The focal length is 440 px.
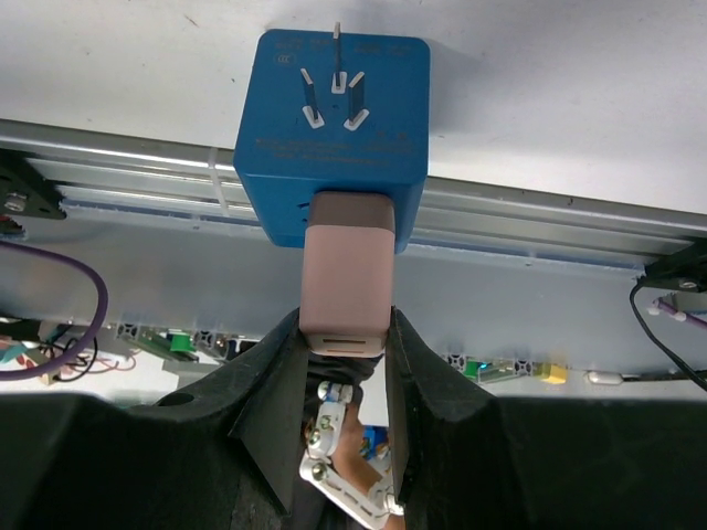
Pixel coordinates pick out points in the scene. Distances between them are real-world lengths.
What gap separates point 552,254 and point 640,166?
0.111 meters

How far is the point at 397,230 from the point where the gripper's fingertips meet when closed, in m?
0.035

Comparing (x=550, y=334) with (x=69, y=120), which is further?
(x=550, y=334)

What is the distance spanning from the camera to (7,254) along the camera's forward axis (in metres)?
0.396

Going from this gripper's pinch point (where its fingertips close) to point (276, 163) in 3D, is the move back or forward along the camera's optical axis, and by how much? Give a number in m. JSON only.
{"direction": "back", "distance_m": 0.025}

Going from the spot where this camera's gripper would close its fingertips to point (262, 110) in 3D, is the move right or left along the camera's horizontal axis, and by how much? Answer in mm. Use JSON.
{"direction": "left", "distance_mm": 25}

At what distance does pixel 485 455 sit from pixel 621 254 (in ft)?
1.032

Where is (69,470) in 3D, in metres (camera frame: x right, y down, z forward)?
(-0.021, 0.015, 0.030)

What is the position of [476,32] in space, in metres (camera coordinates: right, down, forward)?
(0.038, -0.076, 0.142)

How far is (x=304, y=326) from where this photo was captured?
0.393 ft

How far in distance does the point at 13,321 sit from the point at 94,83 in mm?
733

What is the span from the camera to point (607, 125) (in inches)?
7.10

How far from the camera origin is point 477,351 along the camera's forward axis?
0.679 metres

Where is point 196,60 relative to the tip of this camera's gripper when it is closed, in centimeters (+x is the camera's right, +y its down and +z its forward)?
(-5.7, -9.5, 1.2)

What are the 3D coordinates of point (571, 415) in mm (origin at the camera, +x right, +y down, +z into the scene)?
(16, 12, 33)

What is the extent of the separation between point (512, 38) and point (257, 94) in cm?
8.6

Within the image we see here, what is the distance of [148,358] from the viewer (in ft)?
3.935

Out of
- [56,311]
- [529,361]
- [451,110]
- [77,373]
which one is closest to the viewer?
[451,110]

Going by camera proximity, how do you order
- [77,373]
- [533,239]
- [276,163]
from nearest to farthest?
1. [276,163]
2. [533,239]
3. [77,373]

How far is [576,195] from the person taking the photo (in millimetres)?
245

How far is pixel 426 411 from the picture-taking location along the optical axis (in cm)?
6.5

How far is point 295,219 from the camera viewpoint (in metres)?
0.150

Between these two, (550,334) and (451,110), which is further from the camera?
(550,334)

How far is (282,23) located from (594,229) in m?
0.220

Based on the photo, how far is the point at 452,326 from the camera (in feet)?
1.743

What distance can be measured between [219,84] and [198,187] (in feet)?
0.299

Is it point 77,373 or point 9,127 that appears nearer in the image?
point 9,127
